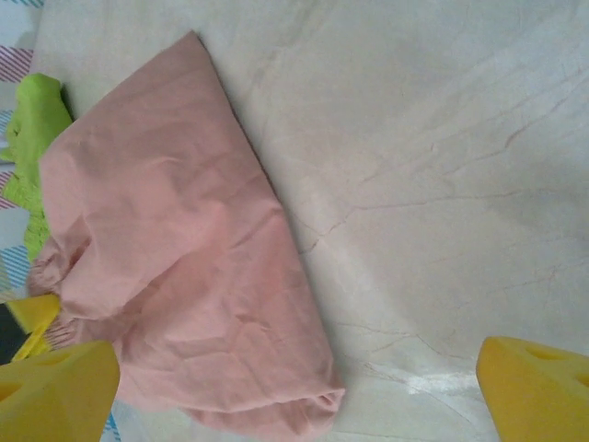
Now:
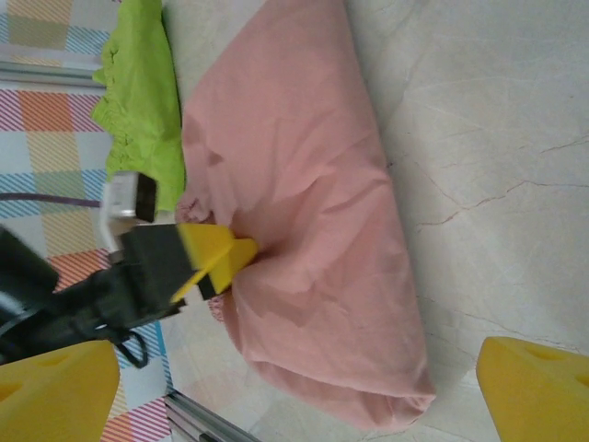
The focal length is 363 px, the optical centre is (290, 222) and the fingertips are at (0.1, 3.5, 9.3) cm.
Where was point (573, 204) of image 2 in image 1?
[387, 221]
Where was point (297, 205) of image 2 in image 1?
[202, 244]
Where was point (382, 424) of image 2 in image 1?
[302, 433]
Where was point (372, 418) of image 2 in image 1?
[293, 430]
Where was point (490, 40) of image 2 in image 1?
[308, 102]
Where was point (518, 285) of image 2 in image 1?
[370, 292]
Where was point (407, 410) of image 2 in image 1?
[320, 414]
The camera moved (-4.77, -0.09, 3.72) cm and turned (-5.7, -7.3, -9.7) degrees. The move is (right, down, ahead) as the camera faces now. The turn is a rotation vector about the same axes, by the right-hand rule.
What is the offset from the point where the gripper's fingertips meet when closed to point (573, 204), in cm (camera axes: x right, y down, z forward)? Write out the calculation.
Match in image 1: (387, 221)
Lens distortion: small
Without the rotation = (387, 221) rotated by (5.7, 7.3, 9.7) degrees = (441, 205)
Parallax in x = 441 - 573 = -132 px
Pixels from centre = 441 - 290 = 151 px
Depth = (focal length * move right - pixels from centre * move ahead) / parallax = (363 * (-4.77) - 151 * 3.72) / (-132) = (-1731.51 - 561.72) / (-132) = -2293.23 / (-132) = 17.4 cm
Right of the camera ≈ 13.8 cm
Down from the camera ≈ -0.8 cm
From the fingertips = (right, down, depth) - fingertips = (13.8, -0.8, 17.4) - (0.1, 3.5, 9.3) = (13.7, -4.3, 8.1) cm
Would the fingertips close on that exact spot? no
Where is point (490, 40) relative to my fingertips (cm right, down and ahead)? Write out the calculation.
Match in image 1: (308, 102)
Lens distortion: small
Without the rotation = (308, 102) rotated by (5.7, 7.3, 9.7) degrees = (381, 67)
Parallax in x = 381 - 490 = -109 px
Pixels from centre = 381 - 290 = 91 px
Depth = (focal length * move right - pixels from centre * move ahead) / parallax = (363 * (-4.77) - 91 * 3.72) / (-109) = (-1731.51 - 338.52) / (-109) = -2070.03 / (-109) = 19.0 cm
Right of the camera ≈ 10.7 cm
Down from the camera ≈ -9.7 cm
From the fingertips = (right, down, depth) - fingertips = (10.7, -9.7, 19.0) - (0.1, 3.5, 9.3) = (10.6, -13.2, 9.7) cm
Would the fingertips close on that exact spot? no
